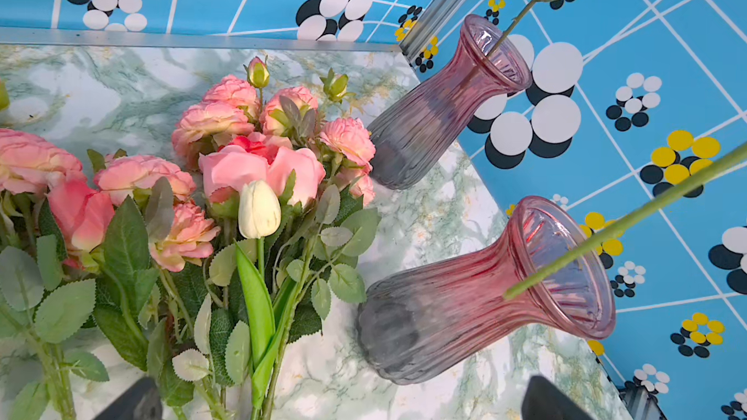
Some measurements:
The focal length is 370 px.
Which half of the photo would you search to find the pink bloom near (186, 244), right or left?
left
Would sliding the ribbed pink vase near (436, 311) a little leftward in the image bring it nearer to the pink bloom?
yes
Gripper yanks the ribbed pink vase sideways, camera view: which way does it go, right or left?
left
